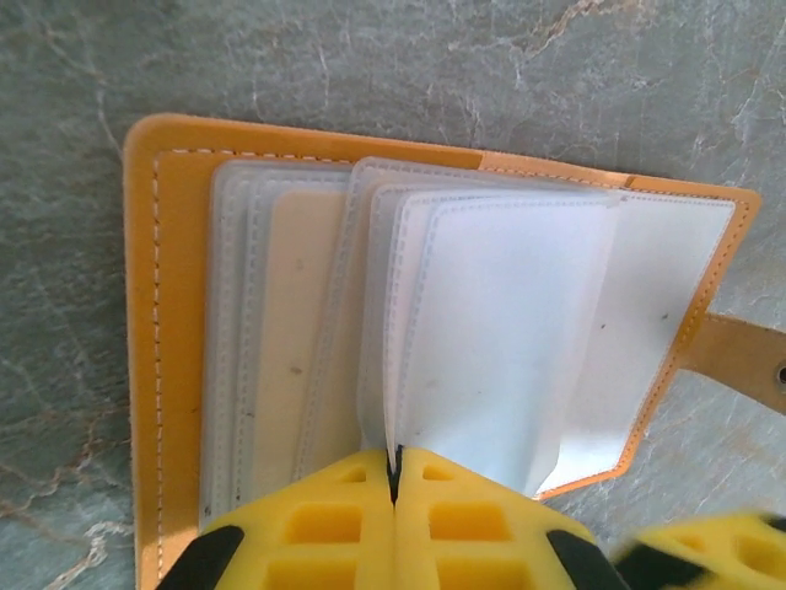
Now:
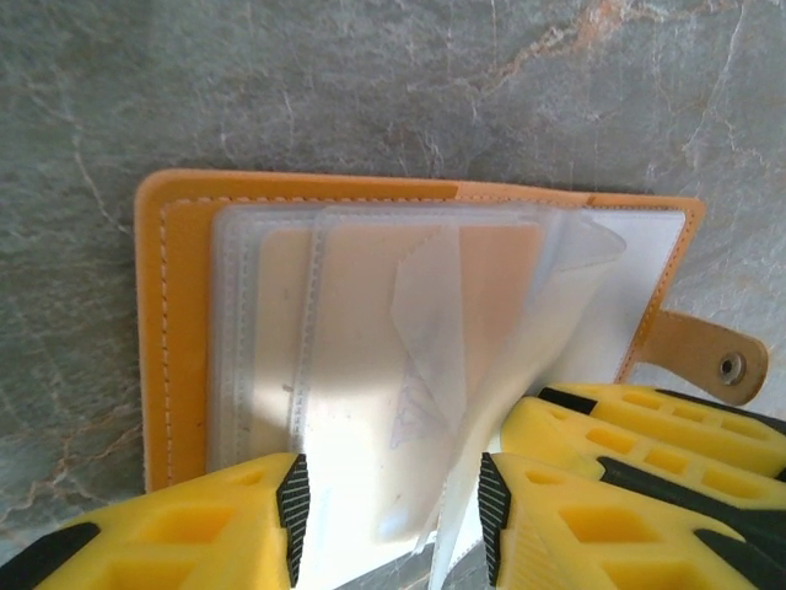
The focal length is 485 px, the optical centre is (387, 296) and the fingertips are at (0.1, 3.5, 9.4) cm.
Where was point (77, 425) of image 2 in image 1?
[102, 408]
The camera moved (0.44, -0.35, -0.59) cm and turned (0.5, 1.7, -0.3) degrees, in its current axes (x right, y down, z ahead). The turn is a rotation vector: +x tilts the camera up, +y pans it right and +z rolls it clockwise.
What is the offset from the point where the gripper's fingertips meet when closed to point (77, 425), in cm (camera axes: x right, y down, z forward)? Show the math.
In image 1: (102, 408)
Lens distortion: small
Without the rotation = (102, 408) rotated by (-0.5, -1.7, 0.3) degrees = (81, 413)
Shift in y = 413 - 425 = -12 px
Pixels from centre = 413 - 296 = 117 px
Depth = (focal length * move down - pixels from centre * move ahead) / shift = (485 * (-0.35) - 117 * (-0.59)) / (-12) = (-169.75 - (-69.03)) / (-12) = -100.72 / (-12) = 8.4 cm
Right of the camera = (x - centre x) * depth / focal length = (77 - 387) * 8.4 / 485 = -5.4 cm
Down from the camera = (y - centre y) * depth / focal length = (425 - 296) * 8.4 / 485 = 2.2 cm
Offset = (right, down, depth) - fingertips = (-5.4, 2.2, 8.4) - (0.1, 3.5, 9.4) = (-5.5, -1.3, -1.0) cm
Between the fingers? no
